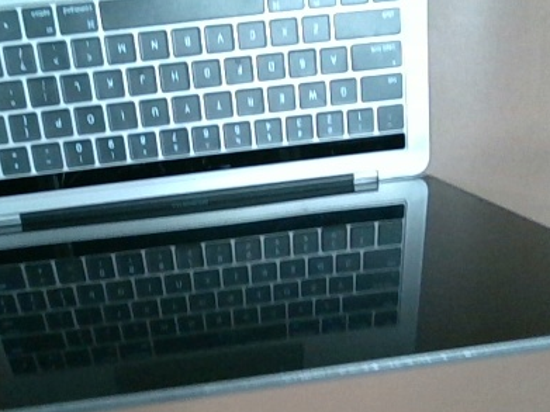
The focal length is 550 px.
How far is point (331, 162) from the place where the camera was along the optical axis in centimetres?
34.4

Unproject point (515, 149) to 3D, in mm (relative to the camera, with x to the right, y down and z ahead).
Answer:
(154, -35, 370)

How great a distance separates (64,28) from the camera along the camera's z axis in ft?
0.993

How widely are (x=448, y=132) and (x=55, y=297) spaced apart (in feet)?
0.853

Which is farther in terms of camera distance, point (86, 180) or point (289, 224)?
point (86, 180)

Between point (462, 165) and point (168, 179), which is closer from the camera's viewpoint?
point (168, 179)

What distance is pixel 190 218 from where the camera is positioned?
1.000ft

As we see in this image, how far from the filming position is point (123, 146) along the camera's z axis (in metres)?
0.319

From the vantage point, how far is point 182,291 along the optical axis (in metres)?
0.213

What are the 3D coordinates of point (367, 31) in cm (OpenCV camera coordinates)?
(5.4, -10.2, 33.5)

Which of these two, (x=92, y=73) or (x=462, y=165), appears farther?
(x=462, y=165)

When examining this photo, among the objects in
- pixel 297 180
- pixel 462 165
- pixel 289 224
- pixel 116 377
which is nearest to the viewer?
pixel 116 377

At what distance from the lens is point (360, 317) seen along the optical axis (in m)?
0.183

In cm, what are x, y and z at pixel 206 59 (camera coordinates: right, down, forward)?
(-4.0, -8.4, 32.1)

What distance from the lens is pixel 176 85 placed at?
31.9 cm

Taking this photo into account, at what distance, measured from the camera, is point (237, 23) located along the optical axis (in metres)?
0.321

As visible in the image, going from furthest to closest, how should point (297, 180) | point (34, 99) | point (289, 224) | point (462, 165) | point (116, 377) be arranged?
1. point (462, 165)
2. point (297, 180)
3. point (34, 99)
4. point (289, 224)
5. point (116, 377)

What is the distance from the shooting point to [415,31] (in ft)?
1.118

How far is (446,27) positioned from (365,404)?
0.830 ft

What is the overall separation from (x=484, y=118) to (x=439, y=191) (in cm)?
7.6

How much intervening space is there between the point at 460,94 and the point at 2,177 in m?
0.284

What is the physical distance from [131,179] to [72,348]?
164mm
